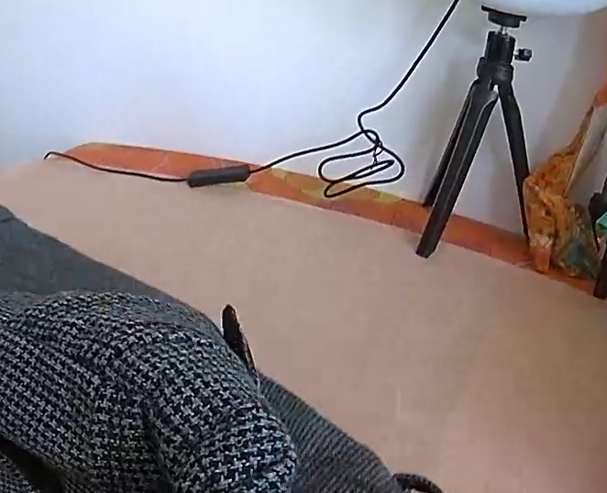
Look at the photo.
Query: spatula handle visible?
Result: no
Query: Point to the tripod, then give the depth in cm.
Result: 489,70, 45.9cm
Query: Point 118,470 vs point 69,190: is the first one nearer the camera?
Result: yes
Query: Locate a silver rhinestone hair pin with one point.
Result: not in view
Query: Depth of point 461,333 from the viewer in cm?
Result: about 39.9cm
